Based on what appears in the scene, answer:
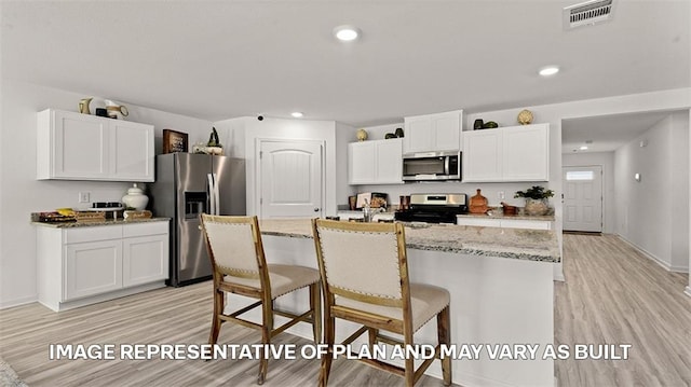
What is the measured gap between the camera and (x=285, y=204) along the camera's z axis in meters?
4.98

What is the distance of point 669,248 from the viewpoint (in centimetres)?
467

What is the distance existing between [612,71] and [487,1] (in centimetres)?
190

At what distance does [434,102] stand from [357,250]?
3.06 m

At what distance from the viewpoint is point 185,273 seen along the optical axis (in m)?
3.99

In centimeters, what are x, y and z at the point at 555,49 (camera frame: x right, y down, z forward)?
(158, -109, 253)

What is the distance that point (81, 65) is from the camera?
2.84m

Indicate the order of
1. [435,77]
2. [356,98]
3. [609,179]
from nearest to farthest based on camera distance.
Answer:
1. [435,77]
2. [356,98]
3. [609,179]

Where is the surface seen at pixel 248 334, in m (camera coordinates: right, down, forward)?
(-0.75, 1.10, 2.63)

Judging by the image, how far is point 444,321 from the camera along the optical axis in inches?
71.5

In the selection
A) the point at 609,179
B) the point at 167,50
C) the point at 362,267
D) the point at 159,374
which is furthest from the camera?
the point at 609,179

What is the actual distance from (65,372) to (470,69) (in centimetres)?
369

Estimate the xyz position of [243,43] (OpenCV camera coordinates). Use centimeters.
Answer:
(-74, -109, 245)

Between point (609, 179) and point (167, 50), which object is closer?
point (167, 50)

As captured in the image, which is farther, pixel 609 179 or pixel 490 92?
pixel 609 179

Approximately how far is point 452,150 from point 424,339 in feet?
9.90

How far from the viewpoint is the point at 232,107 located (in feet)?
13.9

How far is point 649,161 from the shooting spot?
562cm

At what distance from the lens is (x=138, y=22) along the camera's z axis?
2.13 metres

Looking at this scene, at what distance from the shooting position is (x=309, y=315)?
2287mm

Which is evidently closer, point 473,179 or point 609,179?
point 473,179

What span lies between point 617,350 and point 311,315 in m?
2.13

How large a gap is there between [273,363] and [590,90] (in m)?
3.97
